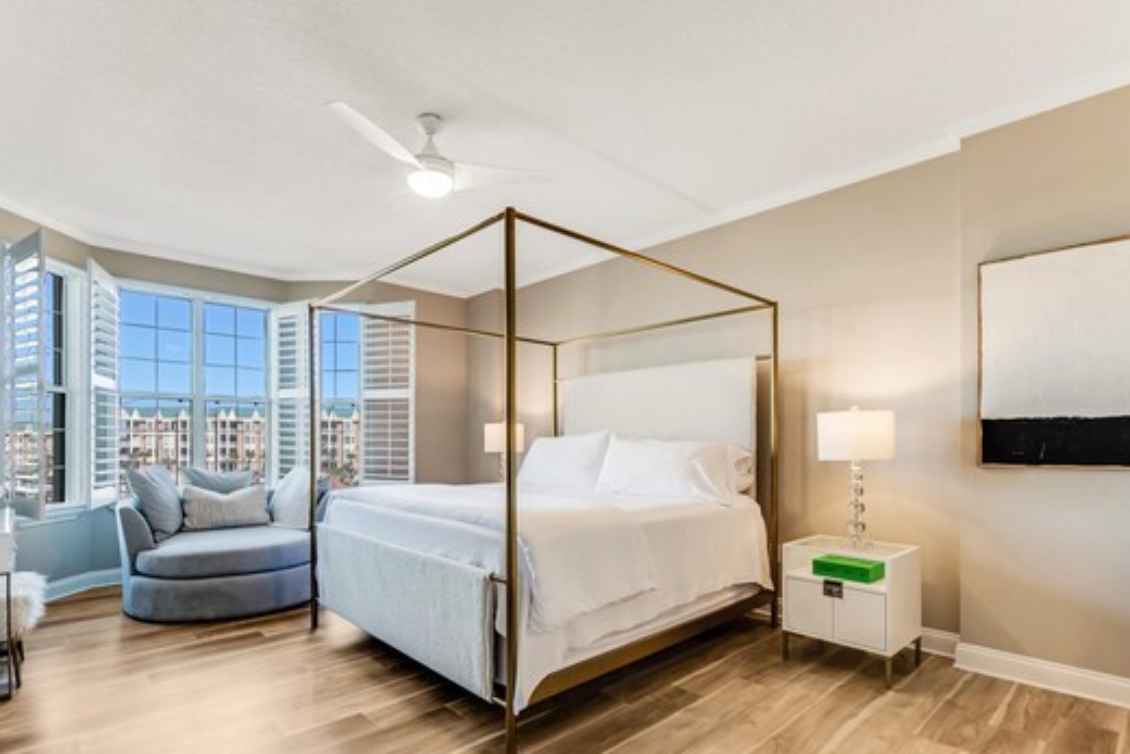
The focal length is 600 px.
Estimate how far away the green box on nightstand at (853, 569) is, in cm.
290.8
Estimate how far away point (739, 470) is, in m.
3.68
